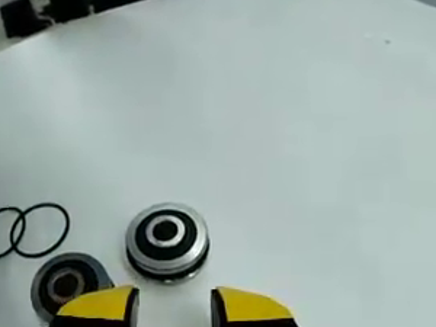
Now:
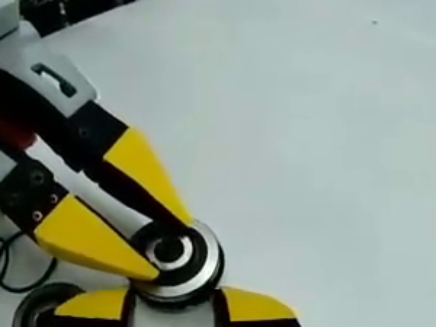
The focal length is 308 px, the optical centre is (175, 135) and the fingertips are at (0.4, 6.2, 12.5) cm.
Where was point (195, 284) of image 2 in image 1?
[185, 260]
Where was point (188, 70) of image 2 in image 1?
[203, 69]
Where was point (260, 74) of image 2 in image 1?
[271, 81]
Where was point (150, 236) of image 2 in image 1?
[150, 217]
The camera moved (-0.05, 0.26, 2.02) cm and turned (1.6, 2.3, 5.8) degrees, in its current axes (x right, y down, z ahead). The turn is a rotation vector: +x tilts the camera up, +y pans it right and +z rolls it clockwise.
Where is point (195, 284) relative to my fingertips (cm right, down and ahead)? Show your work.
In image 1: (185, 260)
Lens distortion: too large to triangulate
Depth ≈ 11.3 cm
Right of the camera ≈ 0.8 cm
Down from the camera ≈ 6.0 cm
Offset = (right, down, depth) - fingertips = (0.8, 6.0, 11.3) - (0.4, 6.2, 12.5) = (0.4, -0.2, -1.2) cm
Between the fingers? yes
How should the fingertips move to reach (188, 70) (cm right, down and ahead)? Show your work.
In image 1: (203, 69)
Lens distortion: small
With the camera's turn undone = (203, 69) rotated by (-1.6, -2.3, -5.8) degrees = (184, 76)
Shift in y = 76 - 70 = 6 px, too small to triangulate
Depth ≈ 30.6 cm
Right of the camera = (x - centre x) × depth / focal length = (188 - 175) × 30.6 / 308 = 1.3 cm
Down from the camera = (y - centre y) × depth / focal length = (70 - 135) × 30.6 / 308 = -6.5 cm
Offset = (right, down, depth) - fingertips = (1.3, -6.5, 30.6) - (0.4, 6.2, 12.5) = (0.9, -12.7, 18.1) cm
Between the fingers? no
